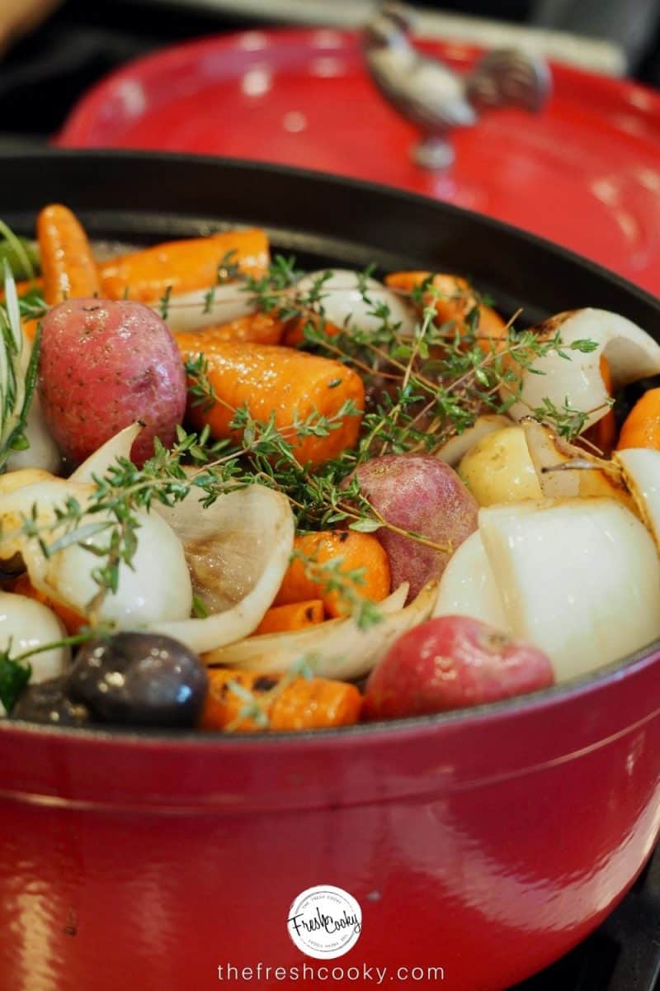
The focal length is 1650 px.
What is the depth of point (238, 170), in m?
0.658
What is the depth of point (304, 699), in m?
0.430
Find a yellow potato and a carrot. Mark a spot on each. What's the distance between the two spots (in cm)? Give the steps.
Yellow potato: pixel (500, 469), depth ≈ 52.7 cm
Carrot: pixel (277, 392), depth ≈ 54.3 cm
Offset across the image ≈ 7.6 cm
Depth offset = 54.3 − 52.7 = 1.6 cm
Distance = √(offset across the image² + depth offset²) = √(7.6² + 1.6²) = 7.8 cm
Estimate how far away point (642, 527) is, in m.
0.466
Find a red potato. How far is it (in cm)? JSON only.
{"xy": [452, 670], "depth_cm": 42.3}
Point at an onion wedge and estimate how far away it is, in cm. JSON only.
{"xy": [332, 640], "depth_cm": 45.3}
